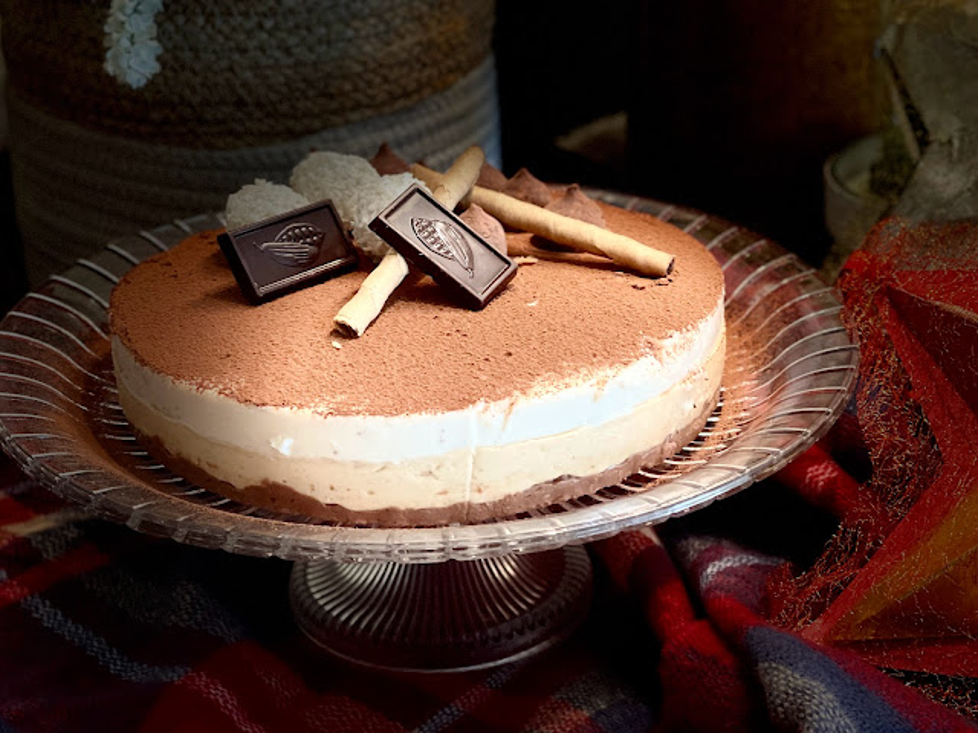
What is the distance between the rolled wafer stick at pixel (564, 228) and the cake at pixel (422, 382), measured point to point? 11.8 centimetres.
How wide is the rolled wafer stick at pixel (564, 228), so I know how far to open the claw? 1.0 centimetres.
What's the real length of the chocolate square with embossed design at pixel (443, 248), longest dimension? 5.2 centimetres.
What size is the rolled wafer stick at pixel (564, 228) along its longest edge? 11.1 centimetres.
The rolled wafer stick at pixel (564, 228) is how far from the camera? 71.4 centimetres.
